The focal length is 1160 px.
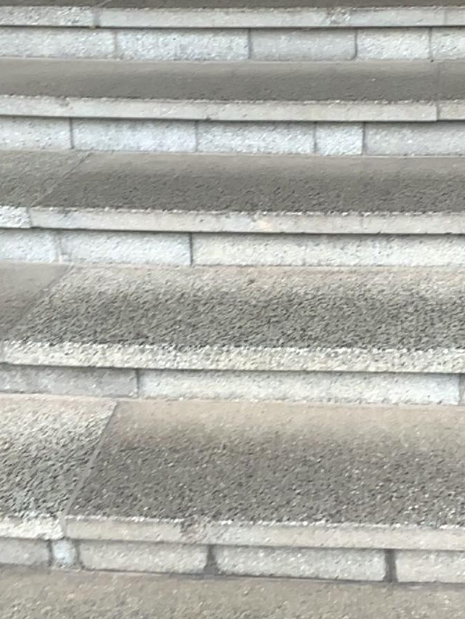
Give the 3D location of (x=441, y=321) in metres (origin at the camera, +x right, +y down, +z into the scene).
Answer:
(0.40, 0.02, 2.18)

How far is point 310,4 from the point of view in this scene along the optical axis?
9.36ft

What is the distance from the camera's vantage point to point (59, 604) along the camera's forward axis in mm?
1957

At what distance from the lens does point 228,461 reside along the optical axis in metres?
2.04

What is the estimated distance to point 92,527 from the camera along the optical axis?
1.95 meters

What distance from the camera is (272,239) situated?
2419 mm

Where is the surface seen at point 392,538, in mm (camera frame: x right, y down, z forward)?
(260, 371, 1893)

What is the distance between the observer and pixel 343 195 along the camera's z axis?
7.99 feet

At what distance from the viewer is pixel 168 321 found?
2.26 metres

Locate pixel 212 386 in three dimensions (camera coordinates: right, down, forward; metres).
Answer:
(-0.04, 0.14, 2.19)

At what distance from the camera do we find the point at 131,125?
2.71m

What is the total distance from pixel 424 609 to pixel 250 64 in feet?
4.79

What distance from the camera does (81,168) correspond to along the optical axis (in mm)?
2603
